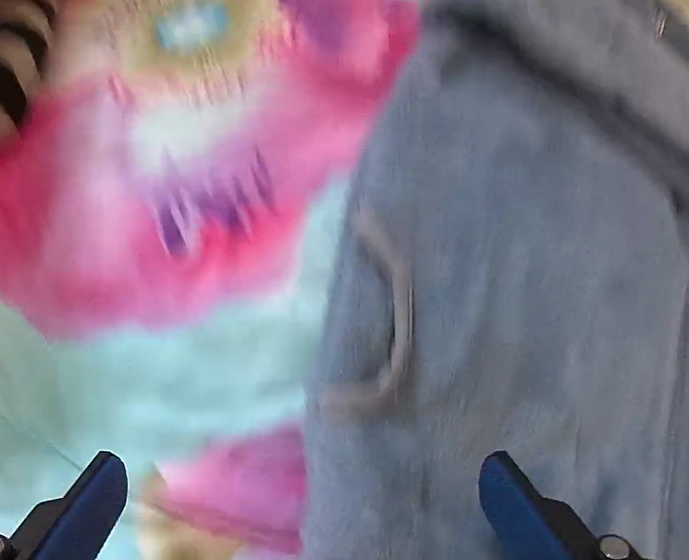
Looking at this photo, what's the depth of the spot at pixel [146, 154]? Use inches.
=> 5.8in
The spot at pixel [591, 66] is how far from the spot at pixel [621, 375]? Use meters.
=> 0.145m
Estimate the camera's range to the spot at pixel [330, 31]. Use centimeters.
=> 17.6cm
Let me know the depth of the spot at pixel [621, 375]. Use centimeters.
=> 14.6cm
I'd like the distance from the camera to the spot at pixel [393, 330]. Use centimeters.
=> 12.8cm
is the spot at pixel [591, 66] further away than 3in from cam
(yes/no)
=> yes
